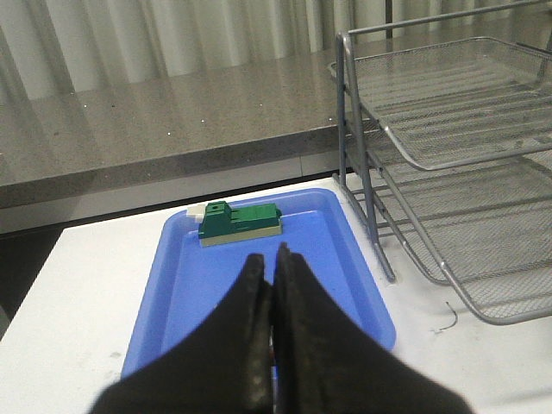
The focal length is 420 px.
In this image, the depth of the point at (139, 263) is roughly 23.8 inches.
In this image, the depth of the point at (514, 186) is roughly 24.1 inches.
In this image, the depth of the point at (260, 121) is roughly 31.0 inches.
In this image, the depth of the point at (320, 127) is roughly 28.2 inches.
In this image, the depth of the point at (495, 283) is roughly 18.3 inches.
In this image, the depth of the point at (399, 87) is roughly 24.7 inches.
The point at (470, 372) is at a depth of 15.0 inches.
